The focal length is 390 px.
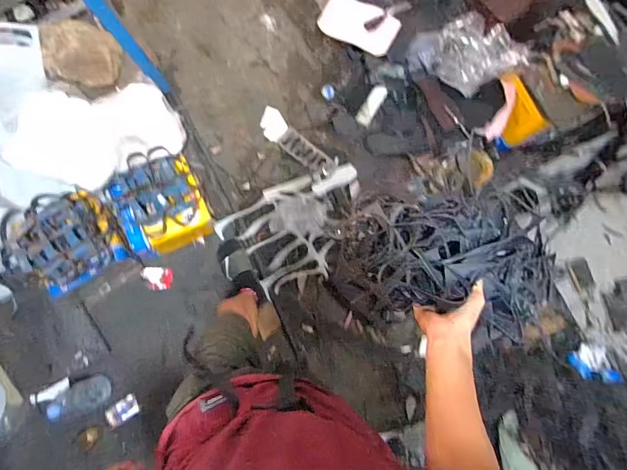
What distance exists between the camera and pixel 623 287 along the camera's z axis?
154.0 cm

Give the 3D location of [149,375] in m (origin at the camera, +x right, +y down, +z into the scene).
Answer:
(-0.567, 0.484, 1.294)

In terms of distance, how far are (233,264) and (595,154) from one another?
1460mm

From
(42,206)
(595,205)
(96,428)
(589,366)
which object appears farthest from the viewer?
(595,205)

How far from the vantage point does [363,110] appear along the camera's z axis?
158.8 centimetres

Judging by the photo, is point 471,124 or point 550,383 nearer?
point 550,383

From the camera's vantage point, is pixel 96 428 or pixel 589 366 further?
pixel 589 366

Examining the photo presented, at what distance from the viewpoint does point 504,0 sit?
5.769ft

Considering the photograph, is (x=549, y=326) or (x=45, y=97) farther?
(x=549, y=326)

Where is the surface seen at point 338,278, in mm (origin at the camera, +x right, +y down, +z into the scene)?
(90, 164, 1465)

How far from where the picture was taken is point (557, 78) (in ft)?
4.519

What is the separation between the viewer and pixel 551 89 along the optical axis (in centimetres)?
140.8

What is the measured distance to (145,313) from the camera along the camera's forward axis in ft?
4.343

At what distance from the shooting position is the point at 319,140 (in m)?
1.562

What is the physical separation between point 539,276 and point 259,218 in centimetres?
97.1

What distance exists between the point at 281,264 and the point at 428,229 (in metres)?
0.906

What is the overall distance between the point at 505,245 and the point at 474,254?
0.066 meters

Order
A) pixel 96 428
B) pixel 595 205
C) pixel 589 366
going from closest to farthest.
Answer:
pixel 96 428, pixel 589 366, pixel 595 205

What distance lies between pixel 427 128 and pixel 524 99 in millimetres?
330

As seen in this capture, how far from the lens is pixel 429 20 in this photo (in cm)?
151.7

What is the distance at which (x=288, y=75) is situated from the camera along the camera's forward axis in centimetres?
156.9

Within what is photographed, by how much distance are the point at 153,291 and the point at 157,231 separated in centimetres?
29.1

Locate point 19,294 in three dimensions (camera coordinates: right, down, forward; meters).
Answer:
(-0.985, 0.199, 1.227)
